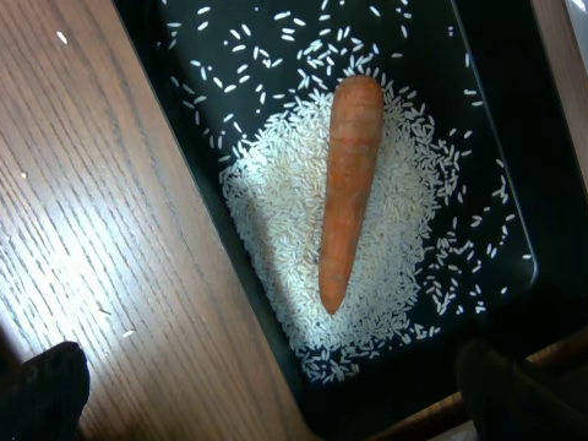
Prompt: remaining fingertip advance to the carrot seen at (358, 104)? Round it.
Response: Estimated 14 centimetres.

Prompt: From the wrist cam's point of view, where is the carrot seen at (358, 104) relative to the gripper's aim, horizontally and vertically? Round it.
Response: Jog 5 centimetres to the right and 4 centimetres up.

